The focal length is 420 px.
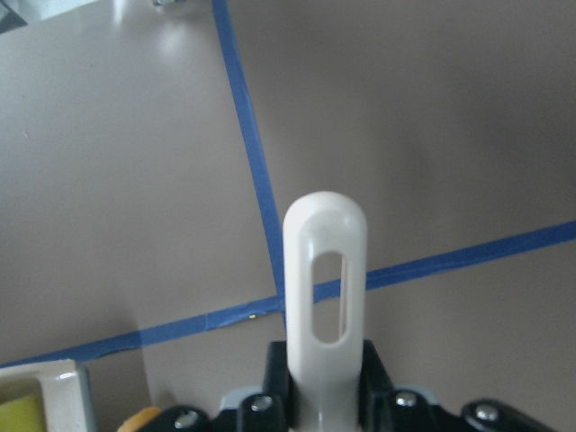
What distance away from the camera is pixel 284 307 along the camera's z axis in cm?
24.2

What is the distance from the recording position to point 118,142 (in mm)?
280

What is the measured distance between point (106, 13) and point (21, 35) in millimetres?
69

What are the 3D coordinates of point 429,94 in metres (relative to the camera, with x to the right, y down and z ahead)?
(0.085, -0.075, 0.253)

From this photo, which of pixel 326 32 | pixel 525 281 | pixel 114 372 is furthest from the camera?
pixel 326 32

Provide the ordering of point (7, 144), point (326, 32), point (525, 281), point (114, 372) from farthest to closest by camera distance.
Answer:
point (7, 144) > point (326, 32) > point (114, 372) > point (525, 281)

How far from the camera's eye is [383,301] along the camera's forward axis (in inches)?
9.26

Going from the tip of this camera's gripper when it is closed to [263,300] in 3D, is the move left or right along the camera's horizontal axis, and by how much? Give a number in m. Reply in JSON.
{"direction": "left", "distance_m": 0.027}

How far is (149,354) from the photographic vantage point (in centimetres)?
25.0

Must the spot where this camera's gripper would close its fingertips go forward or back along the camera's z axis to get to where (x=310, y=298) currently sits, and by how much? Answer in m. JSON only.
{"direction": "back", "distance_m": 0.028}

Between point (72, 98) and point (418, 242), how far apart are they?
25.1cm

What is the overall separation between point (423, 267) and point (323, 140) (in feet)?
0.315

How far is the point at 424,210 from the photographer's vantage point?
0.792 ft

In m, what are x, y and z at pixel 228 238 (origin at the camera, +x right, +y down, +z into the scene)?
(-0.037, 0.013, 0.256)

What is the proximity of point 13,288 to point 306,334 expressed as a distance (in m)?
0.232

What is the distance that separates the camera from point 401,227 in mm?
241

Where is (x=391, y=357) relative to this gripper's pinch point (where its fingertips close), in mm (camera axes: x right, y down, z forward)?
(44, 19, 69)

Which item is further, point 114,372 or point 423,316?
point 114,372

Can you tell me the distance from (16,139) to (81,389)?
0.582ft

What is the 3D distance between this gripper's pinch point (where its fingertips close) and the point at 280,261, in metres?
0.095

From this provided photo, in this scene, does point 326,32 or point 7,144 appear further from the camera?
point 7,144

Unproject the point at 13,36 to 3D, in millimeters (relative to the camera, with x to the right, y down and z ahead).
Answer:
(-205, -135, 309)

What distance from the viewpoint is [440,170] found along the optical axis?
24.4 centimetres

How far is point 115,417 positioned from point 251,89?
0.218 metres

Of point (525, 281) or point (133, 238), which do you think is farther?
point (133, 238)

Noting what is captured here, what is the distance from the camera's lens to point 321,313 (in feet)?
0.784

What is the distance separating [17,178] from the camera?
0.286 meters
